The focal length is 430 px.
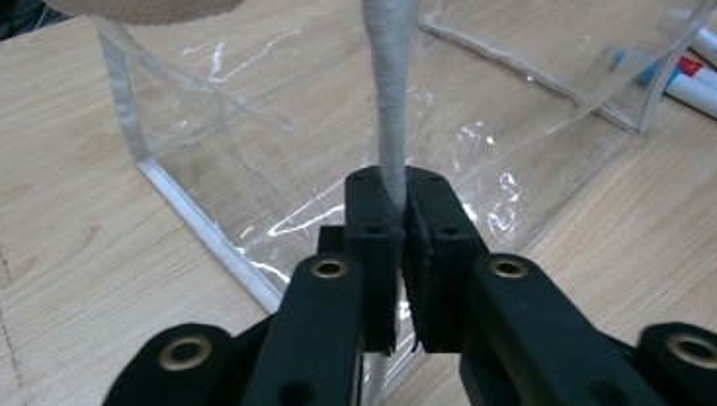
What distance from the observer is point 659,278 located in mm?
210

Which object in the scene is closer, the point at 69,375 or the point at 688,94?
the point at 69,375

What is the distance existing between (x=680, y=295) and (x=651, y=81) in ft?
0.468

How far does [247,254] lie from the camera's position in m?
0.225

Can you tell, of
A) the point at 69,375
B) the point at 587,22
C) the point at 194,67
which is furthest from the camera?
the point at 587,22

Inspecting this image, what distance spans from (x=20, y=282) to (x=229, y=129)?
143 mm

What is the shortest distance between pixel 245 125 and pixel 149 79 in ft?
0.312

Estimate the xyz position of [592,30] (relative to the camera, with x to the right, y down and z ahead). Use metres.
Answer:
(0.198, -0.146, 0.357)

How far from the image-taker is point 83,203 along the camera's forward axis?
0.814 ft

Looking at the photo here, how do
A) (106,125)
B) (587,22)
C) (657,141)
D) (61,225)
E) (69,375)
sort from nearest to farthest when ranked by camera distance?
1. (69,375)
2. (61,225)
3. (657,141)
4. (106,125)
5. (587,22)

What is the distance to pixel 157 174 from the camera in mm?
260

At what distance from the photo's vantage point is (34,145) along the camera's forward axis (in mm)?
280

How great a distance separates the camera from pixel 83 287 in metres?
0.214

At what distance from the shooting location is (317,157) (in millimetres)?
269

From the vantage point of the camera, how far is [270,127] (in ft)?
0.941

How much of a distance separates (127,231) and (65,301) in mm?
46

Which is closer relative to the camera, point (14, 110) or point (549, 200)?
point (549, 200)

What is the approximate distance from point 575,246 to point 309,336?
0.203m

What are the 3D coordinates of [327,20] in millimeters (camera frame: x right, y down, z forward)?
(-27, -159, 373)

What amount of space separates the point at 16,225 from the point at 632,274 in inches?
13.13

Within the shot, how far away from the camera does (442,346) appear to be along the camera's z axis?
88 mm

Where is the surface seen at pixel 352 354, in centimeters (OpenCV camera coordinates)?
(-0.1, 2.1, 5.8)

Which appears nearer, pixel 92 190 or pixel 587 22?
pixel 92 190
